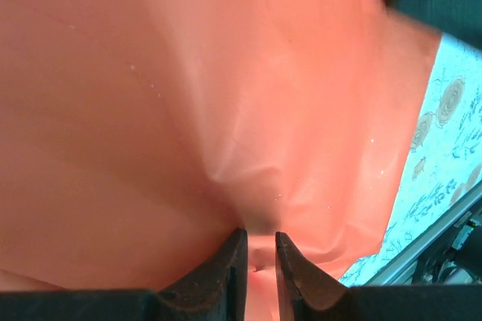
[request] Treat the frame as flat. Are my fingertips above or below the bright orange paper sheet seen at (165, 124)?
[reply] below
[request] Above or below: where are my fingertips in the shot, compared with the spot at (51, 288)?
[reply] above
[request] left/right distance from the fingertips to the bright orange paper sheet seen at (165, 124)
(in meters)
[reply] left 0.031
